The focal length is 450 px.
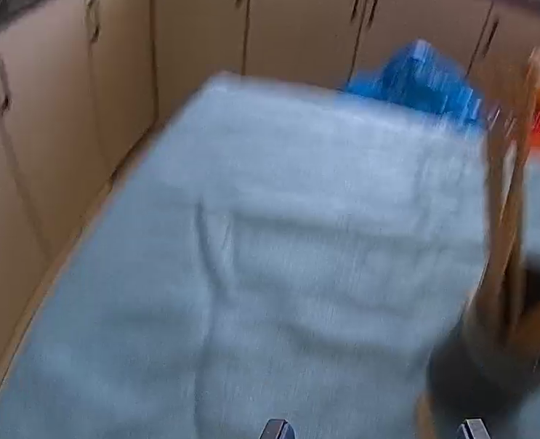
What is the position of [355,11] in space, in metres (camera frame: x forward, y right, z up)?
(1.284, 0.224, 0.660)

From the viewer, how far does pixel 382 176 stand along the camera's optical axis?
0.45 metres

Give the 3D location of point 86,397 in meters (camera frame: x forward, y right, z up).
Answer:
(0.270, -0.131, -0.111)

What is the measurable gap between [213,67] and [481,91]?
916mm

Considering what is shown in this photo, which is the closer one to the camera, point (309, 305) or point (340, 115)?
point (309, 305)

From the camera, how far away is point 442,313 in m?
0.33

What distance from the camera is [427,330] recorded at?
0.32 meters

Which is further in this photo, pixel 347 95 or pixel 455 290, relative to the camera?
pixel 347 95

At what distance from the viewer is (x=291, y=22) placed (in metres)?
1.36

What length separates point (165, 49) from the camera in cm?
153.5

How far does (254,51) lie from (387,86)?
70.0cm

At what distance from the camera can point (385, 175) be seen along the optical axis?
453 millimetres

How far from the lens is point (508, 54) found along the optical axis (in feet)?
3.95

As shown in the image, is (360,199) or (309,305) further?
(360,199)

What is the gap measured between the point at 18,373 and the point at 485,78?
1441 millimetres

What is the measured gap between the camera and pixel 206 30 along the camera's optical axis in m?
1.45

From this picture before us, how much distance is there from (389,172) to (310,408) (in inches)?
10.74

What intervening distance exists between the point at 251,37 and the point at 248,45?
3.4cm

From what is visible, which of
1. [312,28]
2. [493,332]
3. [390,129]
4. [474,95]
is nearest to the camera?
[493,332]

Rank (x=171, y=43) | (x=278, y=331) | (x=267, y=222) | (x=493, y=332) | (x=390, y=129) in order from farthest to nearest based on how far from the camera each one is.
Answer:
1. (x=171, y=43)
2. (x=390, y=129)
3. (x=267, y=222)
4. (x=278, y=331)
5. (x=493, y=332)

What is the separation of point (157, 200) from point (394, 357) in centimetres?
25.2

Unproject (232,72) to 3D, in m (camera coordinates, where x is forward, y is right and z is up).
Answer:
(1.542, -0.153, 0.526)

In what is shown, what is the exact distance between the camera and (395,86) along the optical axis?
0.90 meters
